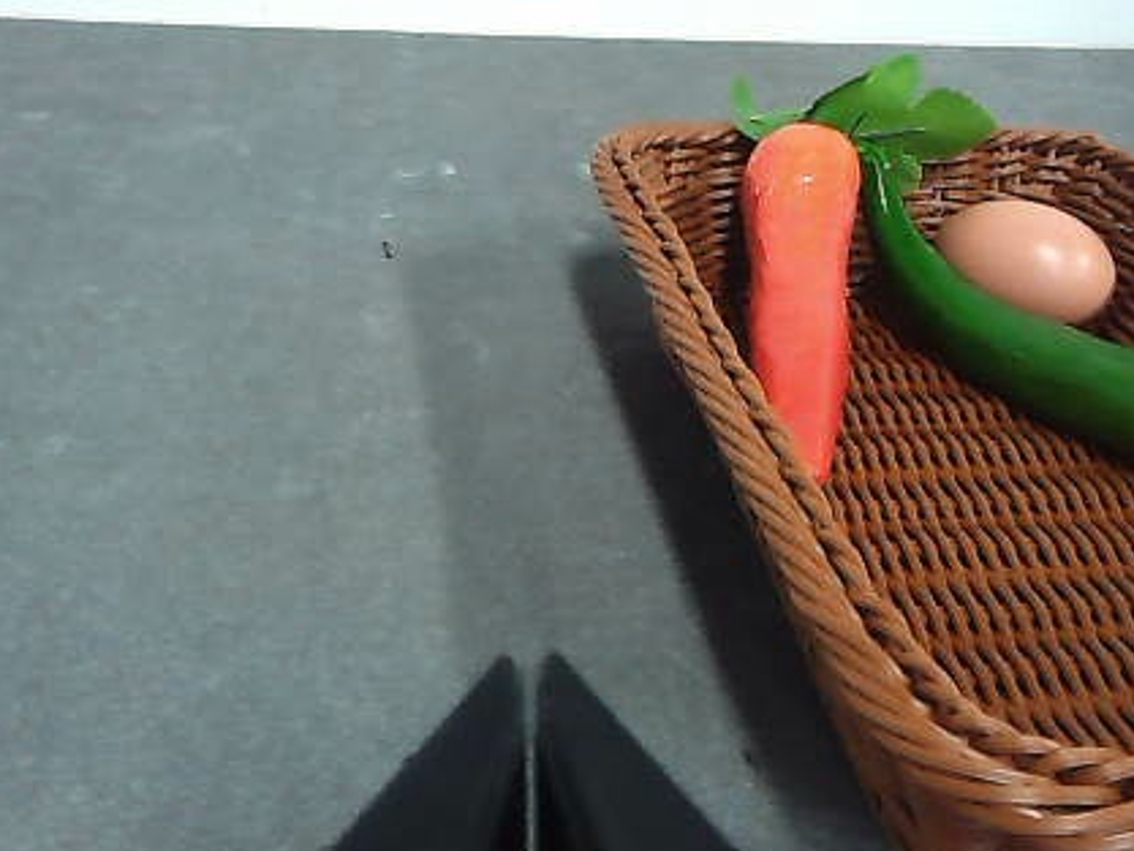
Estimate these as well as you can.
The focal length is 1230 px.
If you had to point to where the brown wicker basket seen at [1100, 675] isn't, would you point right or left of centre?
left

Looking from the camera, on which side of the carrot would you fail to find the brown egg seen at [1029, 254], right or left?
left

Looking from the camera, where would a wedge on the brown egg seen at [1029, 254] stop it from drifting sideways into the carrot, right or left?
left

